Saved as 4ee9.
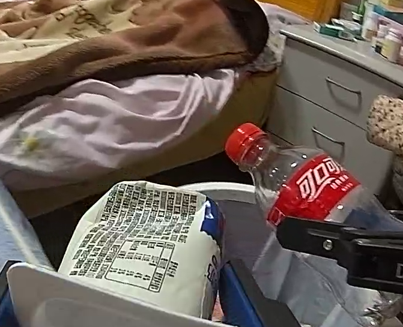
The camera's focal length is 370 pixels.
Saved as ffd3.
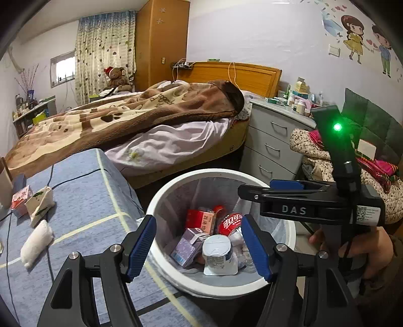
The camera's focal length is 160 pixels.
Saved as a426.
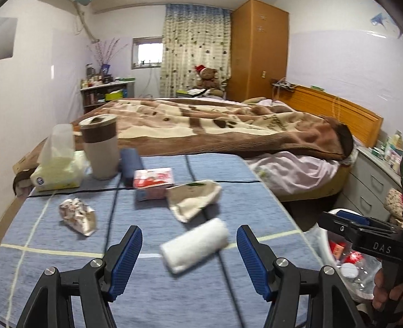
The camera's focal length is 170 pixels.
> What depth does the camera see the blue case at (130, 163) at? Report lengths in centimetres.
37.5 cm
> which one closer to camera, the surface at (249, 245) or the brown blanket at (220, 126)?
The surface at (249, 245)
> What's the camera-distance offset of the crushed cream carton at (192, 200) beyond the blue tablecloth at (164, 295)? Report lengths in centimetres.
13.5 cm
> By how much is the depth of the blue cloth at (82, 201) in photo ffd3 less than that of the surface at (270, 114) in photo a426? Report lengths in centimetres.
82.8 cm
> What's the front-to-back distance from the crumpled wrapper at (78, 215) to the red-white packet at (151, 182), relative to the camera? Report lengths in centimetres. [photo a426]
8.8 cm
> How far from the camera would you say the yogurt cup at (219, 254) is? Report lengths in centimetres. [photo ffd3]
21.9 cm
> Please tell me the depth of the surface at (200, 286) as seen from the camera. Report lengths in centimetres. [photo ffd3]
14.4 cm
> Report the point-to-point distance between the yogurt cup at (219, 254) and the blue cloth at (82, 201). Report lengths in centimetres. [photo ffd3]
26.2 cm
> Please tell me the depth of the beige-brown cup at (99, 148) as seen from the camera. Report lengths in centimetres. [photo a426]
31.7 cm
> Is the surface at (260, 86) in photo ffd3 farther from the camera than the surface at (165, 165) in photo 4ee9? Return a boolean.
True
